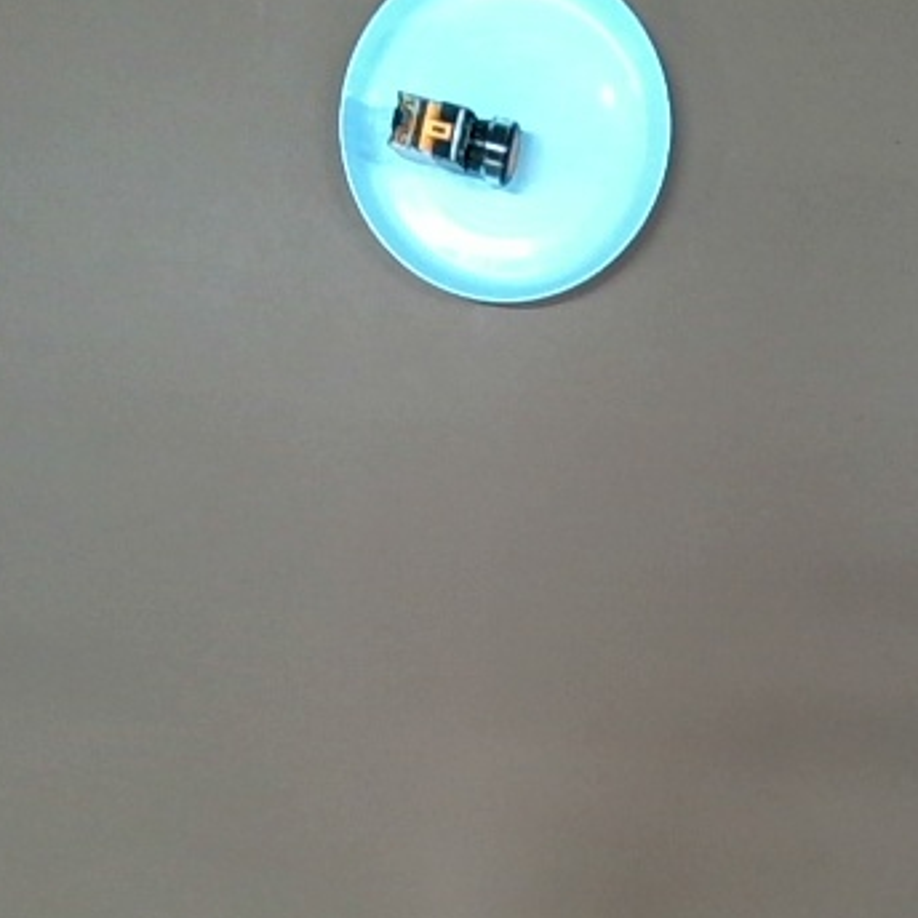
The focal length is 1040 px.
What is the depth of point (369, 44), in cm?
56.7
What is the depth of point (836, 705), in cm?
65.3
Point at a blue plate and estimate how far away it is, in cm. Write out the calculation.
Position in the image: (524, 38)
Endpoints: (340, 128), (671, 128)
Span in pixels = 671 - 340 = 331 px
Real span: about 18.5 cm
Depth = focal length * real span / span in pixels = 1040 * 18.5 / 331 = 58.1 cm
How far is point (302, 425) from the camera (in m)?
0.63
